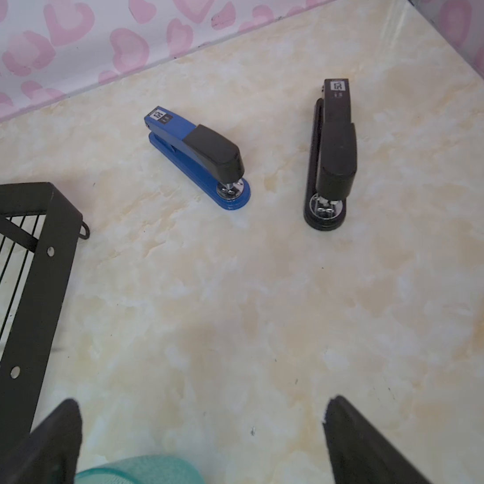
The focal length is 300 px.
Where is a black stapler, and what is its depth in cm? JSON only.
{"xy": [332, 160], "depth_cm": 23.4}
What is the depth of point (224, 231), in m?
0.299
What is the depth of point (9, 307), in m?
0.304
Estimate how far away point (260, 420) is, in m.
0.228
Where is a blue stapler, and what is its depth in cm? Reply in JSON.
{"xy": [203, 154], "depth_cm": 27.3}
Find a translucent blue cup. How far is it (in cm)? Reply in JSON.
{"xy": [150, 481], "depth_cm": 13.5}
